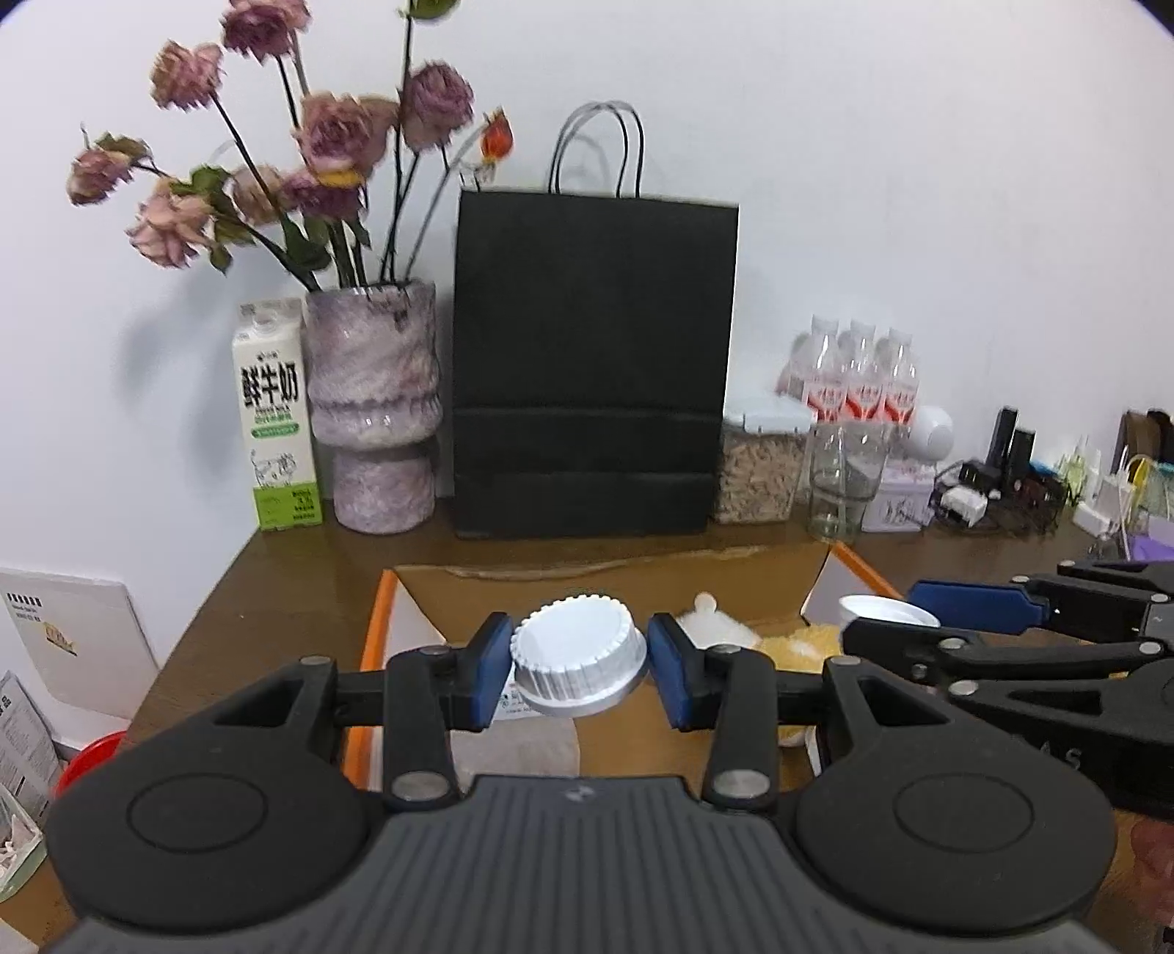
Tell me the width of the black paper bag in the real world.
about 9.9 inches
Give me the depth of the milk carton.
about 18.8 inches
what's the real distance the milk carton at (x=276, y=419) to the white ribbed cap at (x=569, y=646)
about 18.4 inches
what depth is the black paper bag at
about 19.2 inches
